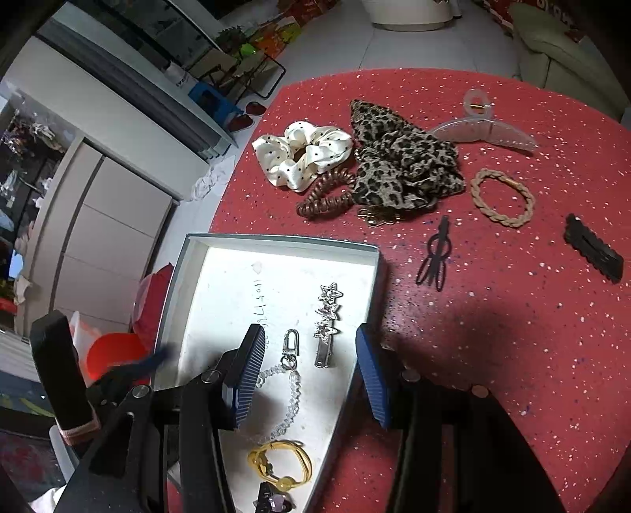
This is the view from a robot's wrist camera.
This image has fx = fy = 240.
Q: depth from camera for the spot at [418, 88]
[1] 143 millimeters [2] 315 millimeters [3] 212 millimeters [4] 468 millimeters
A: 3
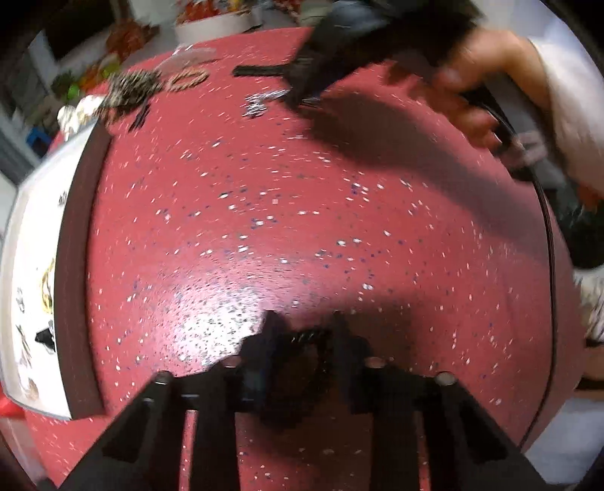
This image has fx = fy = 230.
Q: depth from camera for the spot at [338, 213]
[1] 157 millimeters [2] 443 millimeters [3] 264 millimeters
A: 1
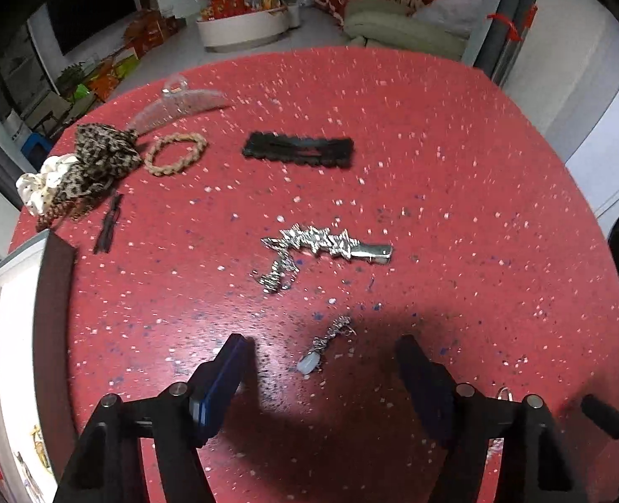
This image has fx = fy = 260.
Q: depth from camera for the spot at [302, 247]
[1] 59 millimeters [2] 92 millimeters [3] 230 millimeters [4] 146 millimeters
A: 4
